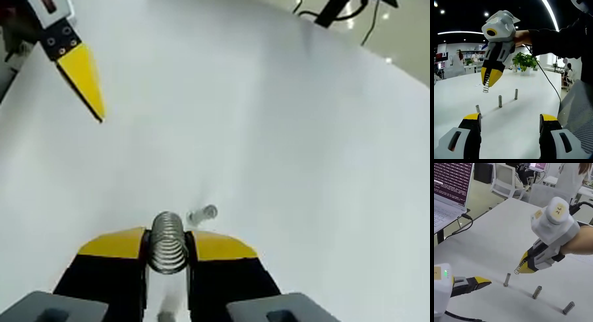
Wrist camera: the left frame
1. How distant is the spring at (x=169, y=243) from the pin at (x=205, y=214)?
approx 10.3 cm
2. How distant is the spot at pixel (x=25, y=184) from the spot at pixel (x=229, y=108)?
approx 23.0 cm
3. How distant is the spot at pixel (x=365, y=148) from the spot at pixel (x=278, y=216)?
approx 16.7 cm
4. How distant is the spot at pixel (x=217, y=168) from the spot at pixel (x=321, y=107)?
approx 16.6 cm
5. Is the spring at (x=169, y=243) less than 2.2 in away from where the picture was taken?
No
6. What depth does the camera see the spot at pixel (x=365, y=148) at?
Estimated at 35.0 cm.
